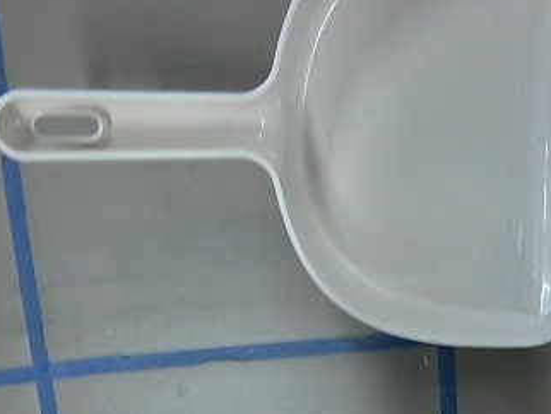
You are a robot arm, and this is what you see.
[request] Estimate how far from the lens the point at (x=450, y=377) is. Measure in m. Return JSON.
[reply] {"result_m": 0.459}
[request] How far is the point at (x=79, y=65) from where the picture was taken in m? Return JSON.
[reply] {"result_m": 0.460}
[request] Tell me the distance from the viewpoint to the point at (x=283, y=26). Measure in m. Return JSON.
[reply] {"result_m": 0.452}
